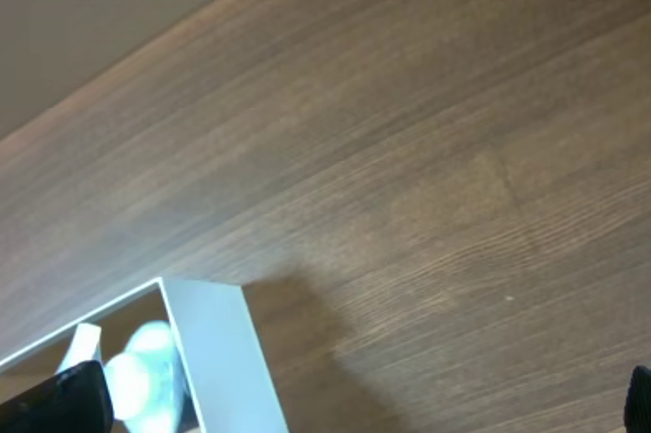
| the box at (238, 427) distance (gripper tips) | 322 millimeters |
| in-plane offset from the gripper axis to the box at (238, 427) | left 101 millimeters / down 232 millimeters |
